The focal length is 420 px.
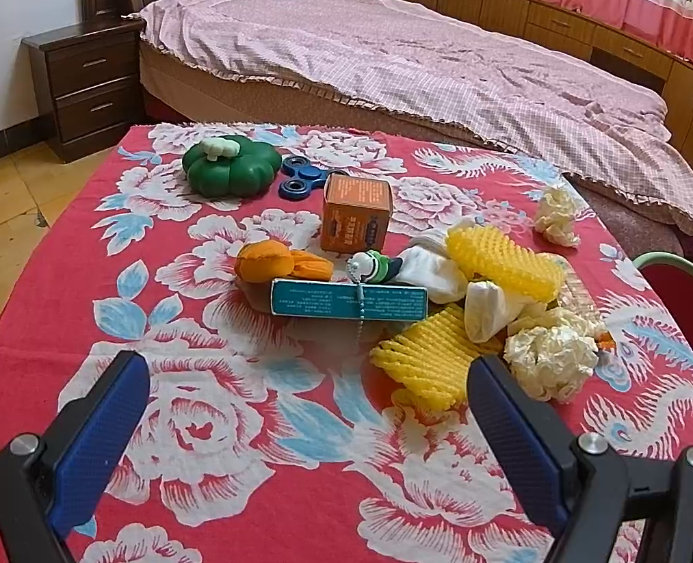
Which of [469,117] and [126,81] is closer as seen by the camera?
[469,117]

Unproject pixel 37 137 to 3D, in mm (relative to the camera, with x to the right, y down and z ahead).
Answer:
(-1393, -624, 1446)

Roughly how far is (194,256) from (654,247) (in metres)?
0.809

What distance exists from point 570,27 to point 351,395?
3.169 meters

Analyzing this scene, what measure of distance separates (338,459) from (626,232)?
2.454 ft

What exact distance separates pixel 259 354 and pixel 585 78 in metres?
1.815

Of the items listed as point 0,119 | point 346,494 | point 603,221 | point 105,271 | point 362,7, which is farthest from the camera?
point 362,7

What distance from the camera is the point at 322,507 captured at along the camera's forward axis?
7.28 inches

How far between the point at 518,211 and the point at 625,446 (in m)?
0.268

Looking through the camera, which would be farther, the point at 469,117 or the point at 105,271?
the point at 469,117

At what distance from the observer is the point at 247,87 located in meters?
1.083

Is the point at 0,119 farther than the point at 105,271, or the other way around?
the point at 0,119

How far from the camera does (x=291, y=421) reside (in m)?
0.218

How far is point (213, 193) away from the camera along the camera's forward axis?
1.157ft

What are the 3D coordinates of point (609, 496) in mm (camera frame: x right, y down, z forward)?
(48, 40, 58)

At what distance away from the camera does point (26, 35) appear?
3.758 feet

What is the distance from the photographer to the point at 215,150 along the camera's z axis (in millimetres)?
344

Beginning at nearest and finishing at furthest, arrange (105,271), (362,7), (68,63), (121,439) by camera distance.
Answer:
1. (121,439)
2. (105,271)
3. (68,63)
4. (362,7)

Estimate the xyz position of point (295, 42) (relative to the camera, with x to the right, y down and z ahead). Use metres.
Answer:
(-0.143, -0.705, 1.098)

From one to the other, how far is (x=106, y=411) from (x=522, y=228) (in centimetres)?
39.1

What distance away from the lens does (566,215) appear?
35.9cm

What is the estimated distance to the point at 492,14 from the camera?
2559mm

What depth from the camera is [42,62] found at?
109.2 centimetres
